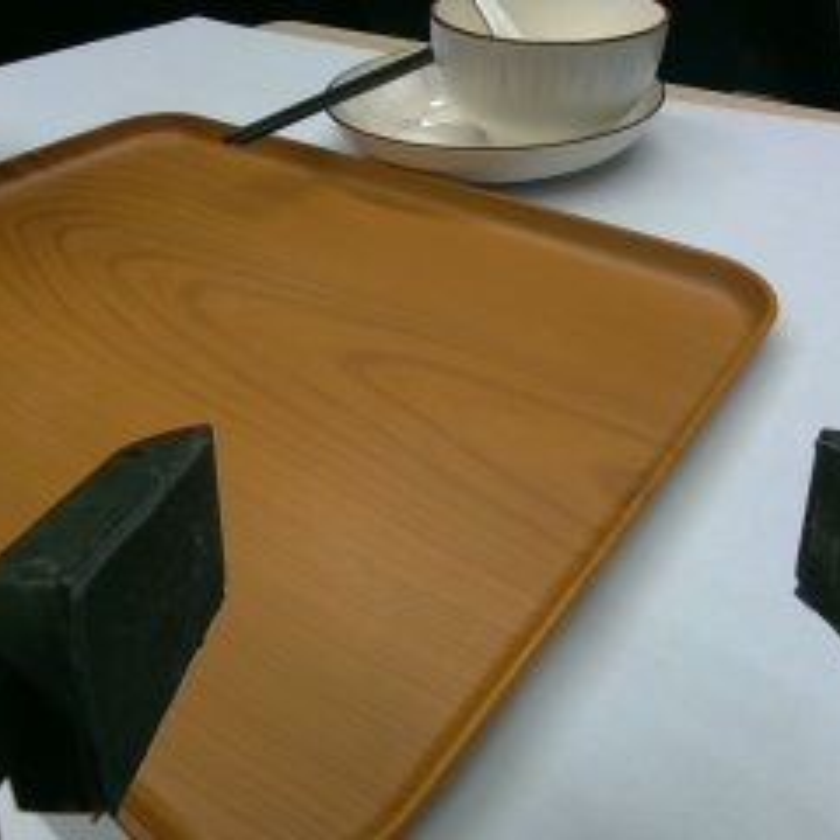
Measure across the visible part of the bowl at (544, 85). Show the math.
Physical size ≈ 10.1 cm
Edges: (442, 71), (656, 71)
Size in pixels = 656 - 442 = 214 px
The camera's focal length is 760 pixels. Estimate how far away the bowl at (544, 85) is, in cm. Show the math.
Depth = focal length × physical size / size in pixels = 760 × 10.1 / 214 = 35.9 cm
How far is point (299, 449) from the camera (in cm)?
23.5
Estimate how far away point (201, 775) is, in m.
0.159
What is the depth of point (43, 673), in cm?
6.5
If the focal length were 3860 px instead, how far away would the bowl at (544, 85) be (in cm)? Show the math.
Depth = focal length × physical size / size in pixels = 3860 × 10.1 / 214 = 182.2 cm
